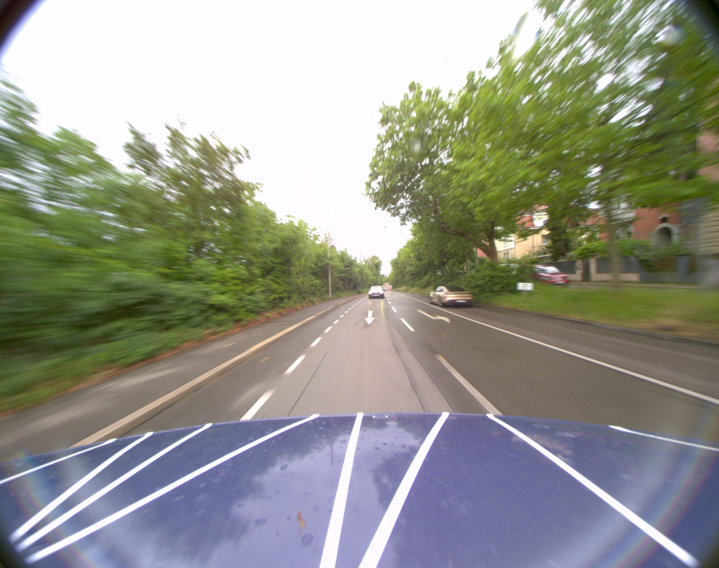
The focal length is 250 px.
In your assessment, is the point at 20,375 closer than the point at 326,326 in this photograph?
Yes

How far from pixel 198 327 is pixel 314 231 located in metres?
29.5

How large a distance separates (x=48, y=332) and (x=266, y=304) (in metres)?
8.45

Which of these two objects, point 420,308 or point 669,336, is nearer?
point 669,336

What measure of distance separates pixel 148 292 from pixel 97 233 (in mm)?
1722

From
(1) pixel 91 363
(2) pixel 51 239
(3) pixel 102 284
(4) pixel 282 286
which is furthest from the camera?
(4) pixel 282 286

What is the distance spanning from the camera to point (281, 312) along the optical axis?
13193mm

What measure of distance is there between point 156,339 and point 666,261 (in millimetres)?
26172

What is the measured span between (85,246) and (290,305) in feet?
32.2

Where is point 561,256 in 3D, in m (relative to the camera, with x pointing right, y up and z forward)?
(21.97, 3.33, 27.62)

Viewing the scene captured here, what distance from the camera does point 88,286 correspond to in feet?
16.7

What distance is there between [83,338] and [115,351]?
556 mm

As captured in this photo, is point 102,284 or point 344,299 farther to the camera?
point 344,299

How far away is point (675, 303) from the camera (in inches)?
270

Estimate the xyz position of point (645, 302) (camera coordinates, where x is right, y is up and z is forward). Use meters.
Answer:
(8.75, -0.50, 7.75)

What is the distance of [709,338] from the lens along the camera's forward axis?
560 cm

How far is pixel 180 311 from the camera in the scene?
644 cm

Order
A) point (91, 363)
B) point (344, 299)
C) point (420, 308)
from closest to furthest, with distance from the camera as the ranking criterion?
point (91, 363)
point (420, 308)
point (344, 299)

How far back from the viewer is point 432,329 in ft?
29.3

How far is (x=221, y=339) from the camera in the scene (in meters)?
7.46

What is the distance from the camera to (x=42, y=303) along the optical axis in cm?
371

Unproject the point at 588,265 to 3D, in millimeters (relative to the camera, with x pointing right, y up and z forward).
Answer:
(20290, 1947, 22510)

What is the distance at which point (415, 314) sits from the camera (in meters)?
13.6
